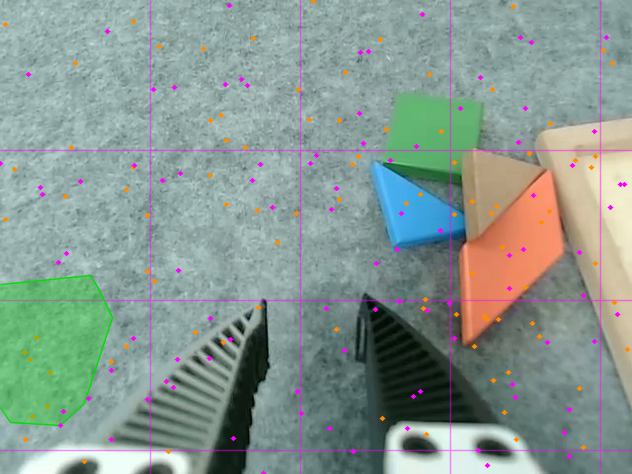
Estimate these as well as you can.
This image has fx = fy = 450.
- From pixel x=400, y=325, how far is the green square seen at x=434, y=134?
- 8 centimetres
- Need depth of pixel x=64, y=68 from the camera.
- 20 centimetres
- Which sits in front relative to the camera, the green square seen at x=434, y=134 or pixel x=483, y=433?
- pixel x=483, y=433
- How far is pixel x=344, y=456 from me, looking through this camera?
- 14 centimetres
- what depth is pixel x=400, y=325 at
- 11 centimetres
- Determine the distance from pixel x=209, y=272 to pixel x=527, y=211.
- 11 centimetres
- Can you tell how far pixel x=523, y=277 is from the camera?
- 14 centimetres
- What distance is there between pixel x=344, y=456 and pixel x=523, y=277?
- 8 centimetres
